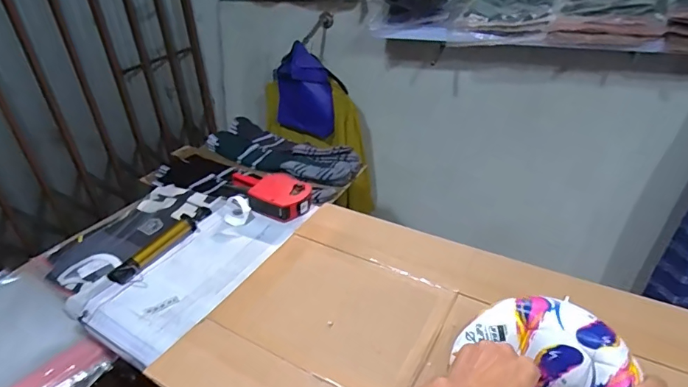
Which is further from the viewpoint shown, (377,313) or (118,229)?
(118,229)

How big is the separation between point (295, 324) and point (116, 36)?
6.192ft

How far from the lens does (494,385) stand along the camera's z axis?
1.399 feet

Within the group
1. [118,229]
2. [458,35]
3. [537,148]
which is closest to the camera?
[118,229]

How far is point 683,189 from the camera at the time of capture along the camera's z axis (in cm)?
154.7

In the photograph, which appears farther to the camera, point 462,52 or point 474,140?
point 474,140

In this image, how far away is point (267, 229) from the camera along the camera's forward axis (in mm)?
962

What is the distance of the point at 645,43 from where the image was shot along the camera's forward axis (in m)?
1.22

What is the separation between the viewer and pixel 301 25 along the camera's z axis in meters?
2.00

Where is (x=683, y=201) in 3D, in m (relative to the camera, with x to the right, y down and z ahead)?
(1.212, 0.028, 1.557)

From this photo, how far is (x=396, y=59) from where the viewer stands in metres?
1.79

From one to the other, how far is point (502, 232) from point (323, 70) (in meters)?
1.07

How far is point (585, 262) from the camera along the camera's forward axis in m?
1.78

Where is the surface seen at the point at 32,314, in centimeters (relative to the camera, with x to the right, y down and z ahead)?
(-62.7, 24.4, 87.7)

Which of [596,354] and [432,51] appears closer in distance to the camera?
[596,354]

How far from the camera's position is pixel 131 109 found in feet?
7.04

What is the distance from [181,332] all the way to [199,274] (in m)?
0.13

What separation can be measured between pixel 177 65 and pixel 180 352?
1.93m

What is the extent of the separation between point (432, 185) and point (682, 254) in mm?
949

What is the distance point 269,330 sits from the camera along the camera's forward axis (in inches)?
28.70

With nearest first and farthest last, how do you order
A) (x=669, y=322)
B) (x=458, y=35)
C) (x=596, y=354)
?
(x=596, y=354), (x=669, y=322), (x=458, y=35)

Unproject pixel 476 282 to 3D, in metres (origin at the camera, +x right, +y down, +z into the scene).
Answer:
(0.246, 0.165, 0.808)

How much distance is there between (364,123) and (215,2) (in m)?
0.91
